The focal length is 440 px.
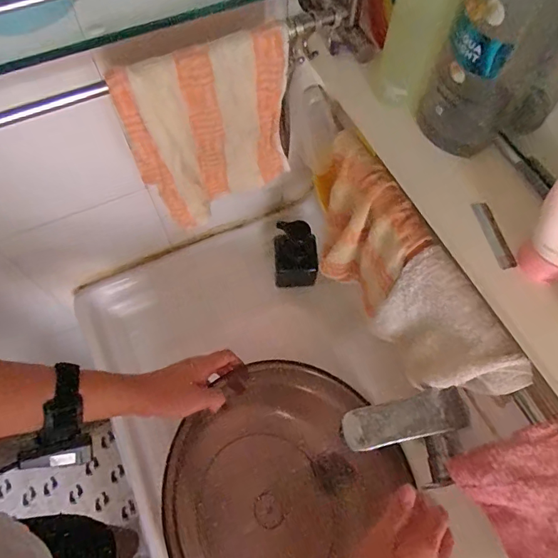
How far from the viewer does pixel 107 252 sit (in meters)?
0.641

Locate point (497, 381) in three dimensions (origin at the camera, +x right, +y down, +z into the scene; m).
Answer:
(0.181, 0.084, 0.371)

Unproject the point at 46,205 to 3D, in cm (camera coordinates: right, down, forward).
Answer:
(-27.8, -8.8, 52.2)

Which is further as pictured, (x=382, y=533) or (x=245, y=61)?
(x=382, y=533)

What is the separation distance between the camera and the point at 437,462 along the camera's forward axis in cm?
52.8

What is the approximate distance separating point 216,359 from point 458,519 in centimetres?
38.3

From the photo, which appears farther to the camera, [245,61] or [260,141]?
[260,141]

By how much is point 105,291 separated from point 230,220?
228 millimetres

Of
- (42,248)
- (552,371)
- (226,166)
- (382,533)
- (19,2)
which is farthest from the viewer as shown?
(42,248)

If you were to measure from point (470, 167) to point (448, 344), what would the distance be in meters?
0.160

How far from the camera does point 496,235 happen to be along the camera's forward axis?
1.106 ft

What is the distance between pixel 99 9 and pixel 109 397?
0.368m

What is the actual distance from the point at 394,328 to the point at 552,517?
205mm

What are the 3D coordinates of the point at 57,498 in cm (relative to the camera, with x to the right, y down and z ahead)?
(-23.1, 22.9, 46.3)

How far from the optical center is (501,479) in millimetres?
420

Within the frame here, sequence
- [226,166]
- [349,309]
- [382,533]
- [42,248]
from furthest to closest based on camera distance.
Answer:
[349,309] > [42,248] > [226,166] > [382,533]

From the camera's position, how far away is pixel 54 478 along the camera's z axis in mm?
459

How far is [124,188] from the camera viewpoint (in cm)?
55.9

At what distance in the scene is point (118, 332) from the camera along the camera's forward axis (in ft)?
2.319

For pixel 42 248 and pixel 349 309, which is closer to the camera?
pixel 42 248

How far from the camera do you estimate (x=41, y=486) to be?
45.6 centimetres

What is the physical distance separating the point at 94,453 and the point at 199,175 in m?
0.312

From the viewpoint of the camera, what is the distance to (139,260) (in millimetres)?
692
